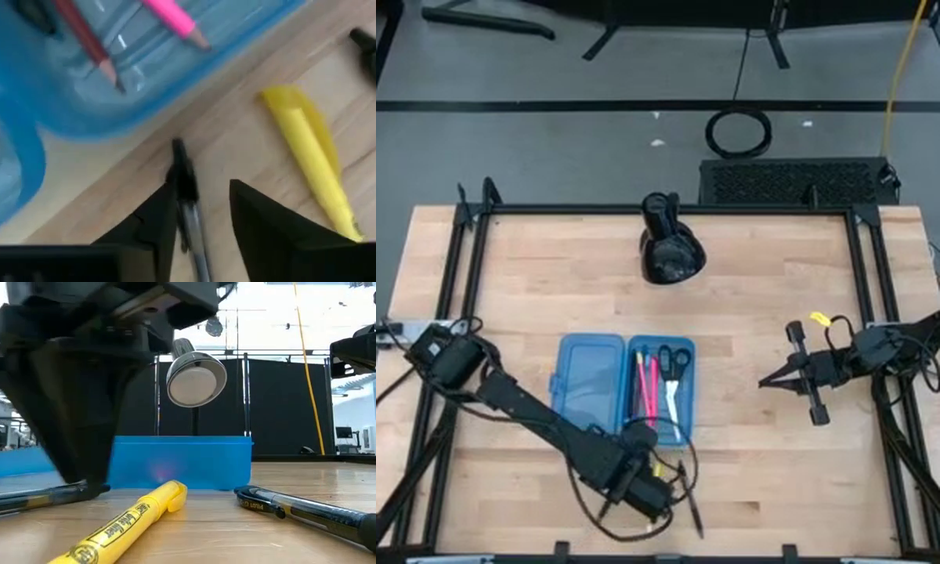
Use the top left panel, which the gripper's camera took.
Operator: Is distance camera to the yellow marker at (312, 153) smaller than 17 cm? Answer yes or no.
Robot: Yes
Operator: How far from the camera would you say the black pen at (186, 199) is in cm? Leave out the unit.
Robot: 11.2
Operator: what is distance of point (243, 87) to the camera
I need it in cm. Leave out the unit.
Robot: 11.1
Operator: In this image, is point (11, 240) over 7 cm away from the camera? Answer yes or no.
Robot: Yes
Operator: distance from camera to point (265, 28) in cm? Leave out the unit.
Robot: 10.7
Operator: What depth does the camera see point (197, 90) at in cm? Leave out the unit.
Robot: 11.0
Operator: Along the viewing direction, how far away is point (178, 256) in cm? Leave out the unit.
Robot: 12.3
